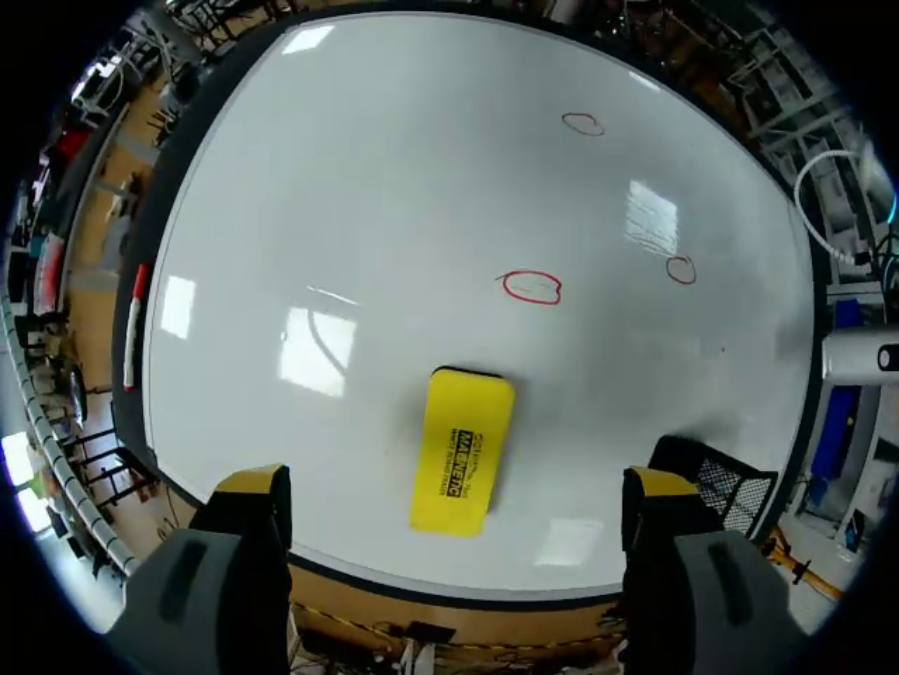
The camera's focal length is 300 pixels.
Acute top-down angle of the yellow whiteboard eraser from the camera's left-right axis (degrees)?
Roughly 81 deg
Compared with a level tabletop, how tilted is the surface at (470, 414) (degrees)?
Roughly 3 deg
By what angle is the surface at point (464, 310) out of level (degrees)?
Roughly 0 deg
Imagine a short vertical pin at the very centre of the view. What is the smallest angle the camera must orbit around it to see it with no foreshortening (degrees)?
Roughly 90 deg
